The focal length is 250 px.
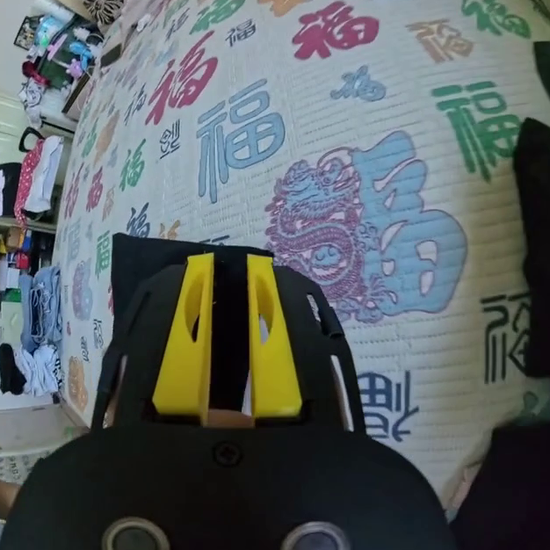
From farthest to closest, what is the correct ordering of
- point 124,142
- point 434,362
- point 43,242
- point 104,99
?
point 43,242
point 104,99
point 124,142
point 434,362

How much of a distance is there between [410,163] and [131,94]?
2.401 feet

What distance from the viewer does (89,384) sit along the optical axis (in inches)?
19.78

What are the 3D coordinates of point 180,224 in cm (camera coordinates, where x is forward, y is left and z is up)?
(33.0, 13.4, 7.3)

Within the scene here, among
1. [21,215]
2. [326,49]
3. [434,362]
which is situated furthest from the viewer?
[21,215]

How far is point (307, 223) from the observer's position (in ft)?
0.781

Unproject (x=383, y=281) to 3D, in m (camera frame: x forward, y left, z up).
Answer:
(0.206, -0.094, -0.006)

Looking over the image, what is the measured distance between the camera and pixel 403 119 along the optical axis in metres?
0.198

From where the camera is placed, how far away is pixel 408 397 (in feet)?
0.617

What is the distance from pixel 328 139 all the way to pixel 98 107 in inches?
41.02

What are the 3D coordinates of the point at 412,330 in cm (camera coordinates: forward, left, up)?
(19.2, -11.7, -4.7)

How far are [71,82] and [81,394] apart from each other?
6.917ft

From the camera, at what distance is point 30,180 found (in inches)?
42.82

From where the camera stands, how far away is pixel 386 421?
0.193 metres

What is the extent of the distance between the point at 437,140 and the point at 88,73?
1.877 metres

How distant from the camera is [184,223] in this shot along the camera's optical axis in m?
0.325

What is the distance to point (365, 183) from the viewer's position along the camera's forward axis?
215mm

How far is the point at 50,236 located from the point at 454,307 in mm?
2870

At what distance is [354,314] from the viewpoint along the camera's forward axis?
0.216m

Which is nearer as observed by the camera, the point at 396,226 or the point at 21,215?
the point at 396,226

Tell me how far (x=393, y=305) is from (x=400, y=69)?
0.246 meters

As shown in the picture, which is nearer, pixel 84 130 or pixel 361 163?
pixel 361 163

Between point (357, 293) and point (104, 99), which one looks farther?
point (104, 99)
